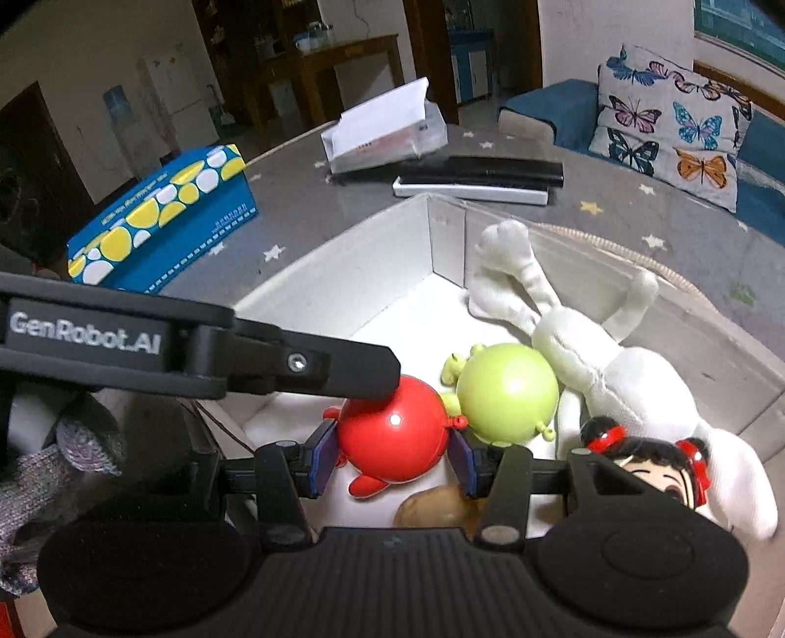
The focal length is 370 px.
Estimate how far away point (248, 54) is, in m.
2.84
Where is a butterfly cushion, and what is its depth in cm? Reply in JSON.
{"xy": [668, 118], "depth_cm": 84.8}
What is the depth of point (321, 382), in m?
0.11
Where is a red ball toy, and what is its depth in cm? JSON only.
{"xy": [393, 439], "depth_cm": 12.6}
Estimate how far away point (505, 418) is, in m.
0.15
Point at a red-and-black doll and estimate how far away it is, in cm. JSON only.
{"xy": [677, 468], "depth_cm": 10.3}
